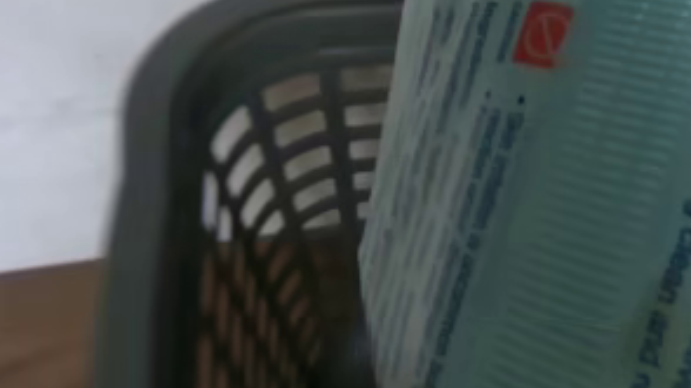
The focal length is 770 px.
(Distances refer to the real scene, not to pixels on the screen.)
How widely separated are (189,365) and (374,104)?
15.8 cm

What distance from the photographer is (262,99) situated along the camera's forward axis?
33.5 centimetres

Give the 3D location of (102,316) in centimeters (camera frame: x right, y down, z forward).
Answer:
(-6.6, 3.3, 22.9)

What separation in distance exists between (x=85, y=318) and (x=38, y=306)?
0.113 feet

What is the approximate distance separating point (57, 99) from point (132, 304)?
27.2 centimetres

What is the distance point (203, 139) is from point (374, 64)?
8.4cm

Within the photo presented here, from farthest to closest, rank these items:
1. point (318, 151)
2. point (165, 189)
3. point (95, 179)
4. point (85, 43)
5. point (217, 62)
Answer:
point (95, 179) > point (85, 43) > point (318, 151) > point (217, 62) > point (165, 189)

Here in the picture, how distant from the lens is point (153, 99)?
28.3 cm

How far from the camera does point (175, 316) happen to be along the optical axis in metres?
0.239

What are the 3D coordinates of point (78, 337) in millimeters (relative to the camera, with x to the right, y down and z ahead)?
(-171, 93, 544)

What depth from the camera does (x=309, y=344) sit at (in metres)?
0.445

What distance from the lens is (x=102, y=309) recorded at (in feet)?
0.756

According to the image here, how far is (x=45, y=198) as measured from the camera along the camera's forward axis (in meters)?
0.531

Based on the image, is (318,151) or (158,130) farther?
(318,151)

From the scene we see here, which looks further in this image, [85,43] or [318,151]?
[85,43]

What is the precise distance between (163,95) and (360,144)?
115 mm

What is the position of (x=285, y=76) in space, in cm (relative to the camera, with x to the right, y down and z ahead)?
(-2.4, -5.0, 33.2)

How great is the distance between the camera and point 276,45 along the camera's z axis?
321 millimetres

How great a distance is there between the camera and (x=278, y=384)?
0.392 metres

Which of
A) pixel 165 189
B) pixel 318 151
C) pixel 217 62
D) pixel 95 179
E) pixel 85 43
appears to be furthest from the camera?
pixel 95 179

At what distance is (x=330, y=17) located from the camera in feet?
1.044

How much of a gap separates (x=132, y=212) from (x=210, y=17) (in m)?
0.097
